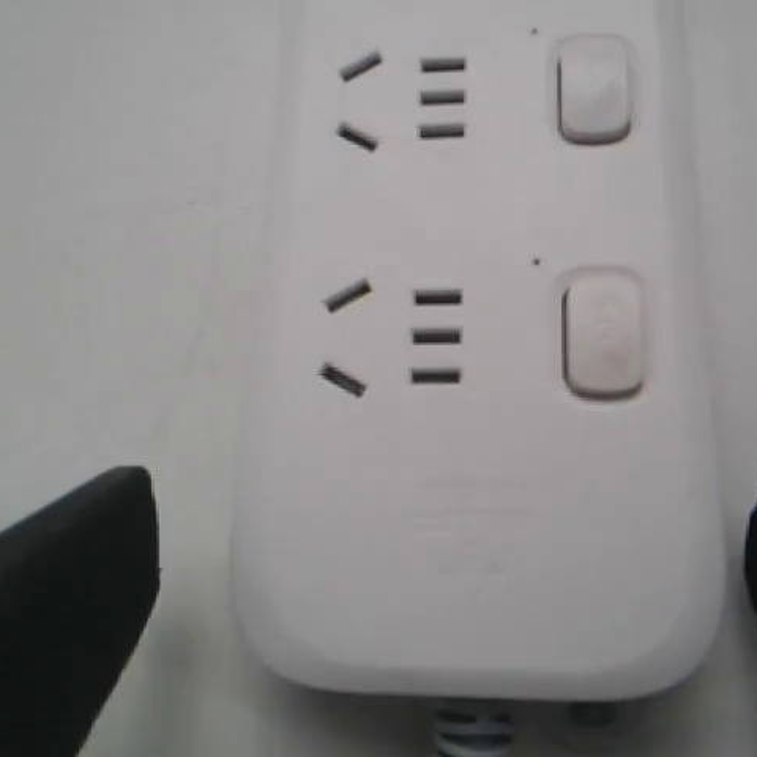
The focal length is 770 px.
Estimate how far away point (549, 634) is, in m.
0.105
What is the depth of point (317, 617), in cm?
10.9
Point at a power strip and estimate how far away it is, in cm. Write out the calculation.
Position in the image: (477, 500)
Opposite edges: (257, 350), (701, 350)
Span in pixels = 701 − 257 = 444 px
True span ≈ 6.8 cm
Depth = focal length × true span / span in pixels = 770 × 6.8 / 444 = 11.8 cm
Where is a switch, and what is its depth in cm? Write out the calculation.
Position in the image: (593, 67)
Opposite edges: (559, 89), (631, 89)
Span in pixels = 631 − 559 = 72 px
True span ≈ 1.2 cm
Depth = focal length × true span / span in pixels = 770 × 1.2 / 72 = 12.8 cm
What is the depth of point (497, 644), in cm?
10.5
